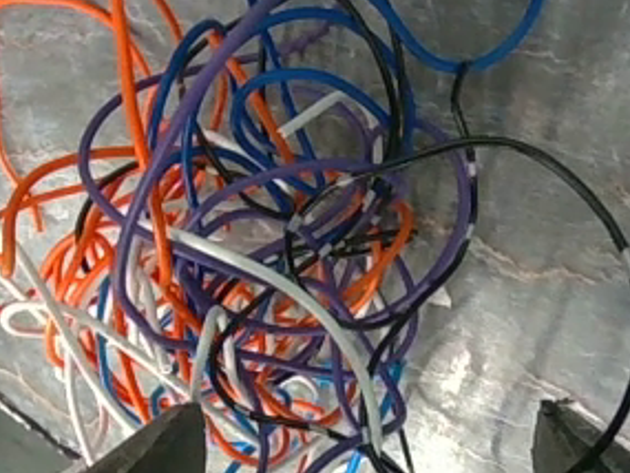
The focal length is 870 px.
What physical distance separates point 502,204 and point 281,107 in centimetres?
4.9

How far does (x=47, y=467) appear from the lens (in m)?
0.347

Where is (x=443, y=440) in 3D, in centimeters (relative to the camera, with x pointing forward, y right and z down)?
(20.3, 3.1, 4.9)

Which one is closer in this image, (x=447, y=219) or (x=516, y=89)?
(x=516, y=89)

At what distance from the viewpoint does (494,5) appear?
0.499 feet

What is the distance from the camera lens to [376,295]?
188mm

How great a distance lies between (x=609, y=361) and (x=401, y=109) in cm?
6.4

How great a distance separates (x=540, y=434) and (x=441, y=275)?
44 millimetres

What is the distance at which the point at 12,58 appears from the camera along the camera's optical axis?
0.806 ft

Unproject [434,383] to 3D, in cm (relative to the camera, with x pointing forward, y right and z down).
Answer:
(19.7, 2.8, 3.4)

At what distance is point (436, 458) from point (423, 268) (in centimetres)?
5.3

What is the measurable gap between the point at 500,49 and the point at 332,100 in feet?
0.119

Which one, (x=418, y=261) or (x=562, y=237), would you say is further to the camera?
(x=418, y=261)

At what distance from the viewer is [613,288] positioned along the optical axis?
159 mm

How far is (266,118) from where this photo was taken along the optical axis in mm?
168

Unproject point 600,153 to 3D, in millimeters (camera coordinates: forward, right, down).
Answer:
(150, 50, -14)

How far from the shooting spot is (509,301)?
0.175 metres

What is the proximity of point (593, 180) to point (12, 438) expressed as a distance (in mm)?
283

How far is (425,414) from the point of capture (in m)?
0.203

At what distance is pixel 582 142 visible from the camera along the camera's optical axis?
0.496ft
